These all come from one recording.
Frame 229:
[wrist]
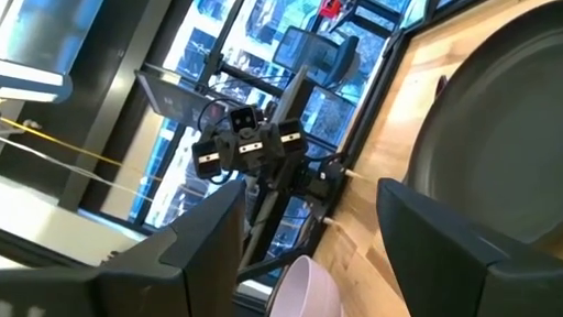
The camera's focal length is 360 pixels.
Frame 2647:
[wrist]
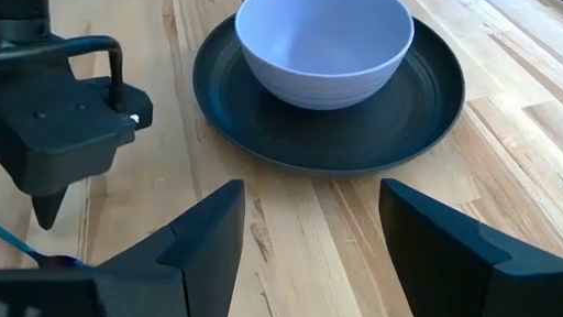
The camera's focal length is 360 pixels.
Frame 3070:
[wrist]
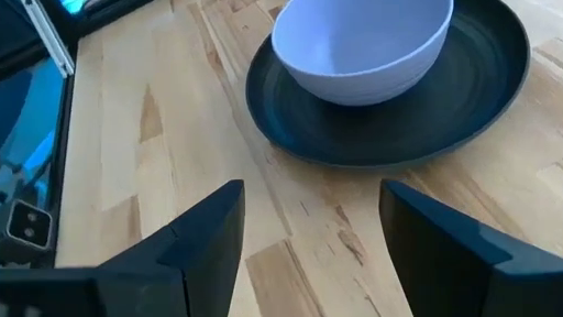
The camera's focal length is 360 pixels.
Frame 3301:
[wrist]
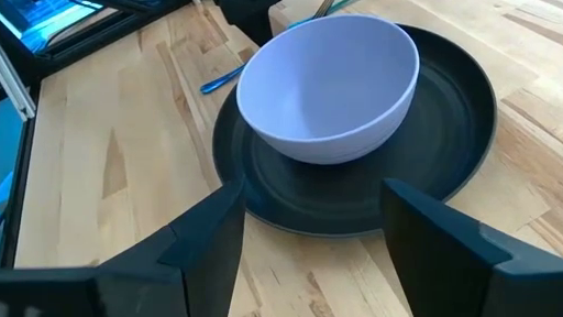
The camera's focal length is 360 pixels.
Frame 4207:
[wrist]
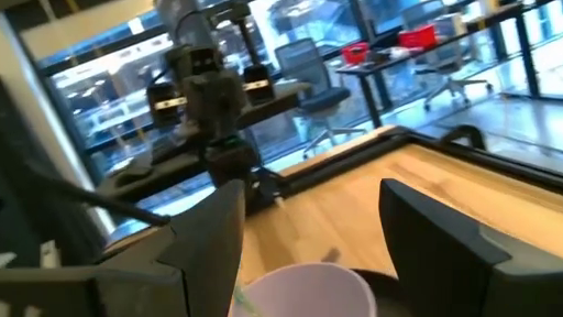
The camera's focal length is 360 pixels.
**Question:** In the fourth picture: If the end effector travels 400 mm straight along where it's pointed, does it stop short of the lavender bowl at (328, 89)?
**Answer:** No.

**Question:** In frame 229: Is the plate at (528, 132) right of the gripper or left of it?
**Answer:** Right.

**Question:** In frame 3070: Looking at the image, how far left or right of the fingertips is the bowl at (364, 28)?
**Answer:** Right: 72 mm.

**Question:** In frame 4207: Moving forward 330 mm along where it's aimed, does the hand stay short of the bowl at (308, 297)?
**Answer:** No.

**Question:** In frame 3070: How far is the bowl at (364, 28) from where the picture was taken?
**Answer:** 370 mm.

